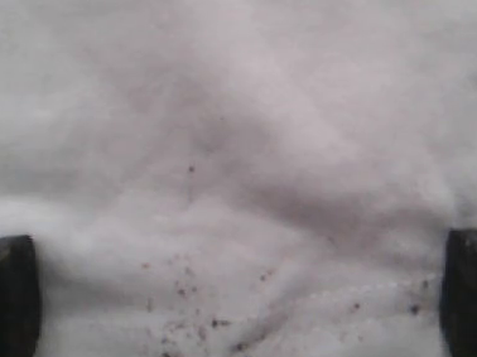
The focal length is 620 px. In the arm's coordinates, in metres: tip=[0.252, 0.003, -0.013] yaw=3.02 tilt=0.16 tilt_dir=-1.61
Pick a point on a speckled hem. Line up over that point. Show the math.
Speckled hem: pixel (237, 310)
Where the gripper would land: (243, 276)
Gap right in the picture ≈ -0.001 m
Gap up in the picture ≈ -0.007 m
Picture right, in the arm's axes = (cos(yaw), sin(yaw)) = (cos(3.02), sin(3.02)) = (-0.993, 0.121)
Picture up, in the arm's axes = (-sin(yaw), cos(yaw)) = (-0.121, -0.993)
Move = gap right × picture right + gap up × picture up = -0.001 × (-0.993, 0.121) + (-0.007) × (-0.121, -0.993) = (0.002, 0.007) m
Target = tip + move = (0.252, 0.003) + (0.002, 0.007) = (0.254, 0.010) m
Distance to move = √(0.002² + 0.007²) = 0.007 m
Already lined up (within 0.02 m)? 0.007 < 0.02, so yes
